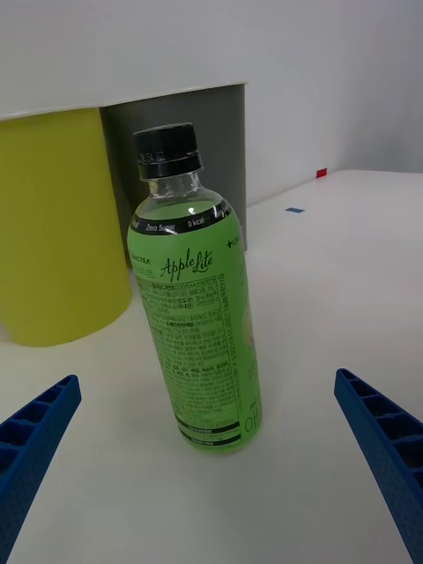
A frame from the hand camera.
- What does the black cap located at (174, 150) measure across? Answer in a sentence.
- Side to side, the width of the black cap located at (174, 150) is about 29 millimetres.
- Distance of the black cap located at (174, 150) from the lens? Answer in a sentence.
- The camera is separated from the black cap located at (174, 150) by 160 millimetres.
